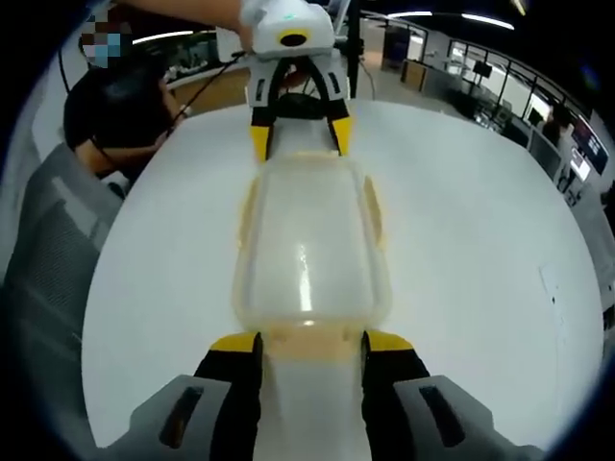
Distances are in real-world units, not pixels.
Going straight from the spot at (458, 120) to the spot at (483, 202) covers 0.386 metres.
The distance between the lens and the spot at (330, 90) is 0.174 metres.
The difference in camera distance, the spot at (229, 142) minus the spot at (266, 72), is 0.098 metres.
The Euclidean distance from the spot at (353, 152) to the spot at (266, 72) measures 0.145 metres.
Between the spot at (458, 120) and the spot at (483, 202), the one more in the foreground is the spot at (483, 202).
The 3D distance between the spot at (330, 90) and the spot at (229, 142) comes to 0.167 metres.
